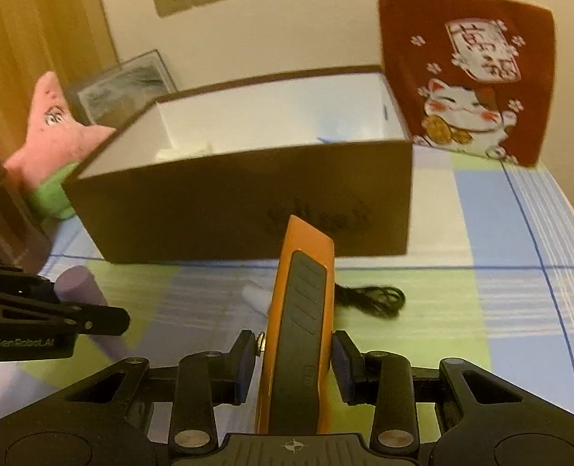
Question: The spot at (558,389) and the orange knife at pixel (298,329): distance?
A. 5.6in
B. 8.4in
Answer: B

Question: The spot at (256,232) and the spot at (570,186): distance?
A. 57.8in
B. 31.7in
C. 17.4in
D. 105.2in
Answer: B

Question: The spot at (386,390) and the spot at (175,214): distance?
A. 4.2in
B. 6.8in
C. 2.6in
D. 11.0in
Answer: D

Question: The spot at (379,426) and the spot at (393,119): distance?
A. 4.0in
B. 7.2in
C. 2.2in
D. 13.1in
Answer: D

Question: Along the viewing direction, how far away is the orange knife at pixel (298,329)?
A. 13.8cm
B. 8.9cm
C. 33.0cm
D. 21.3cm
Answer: A

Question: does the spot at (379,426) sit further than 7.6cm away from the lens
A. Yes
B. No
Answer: B

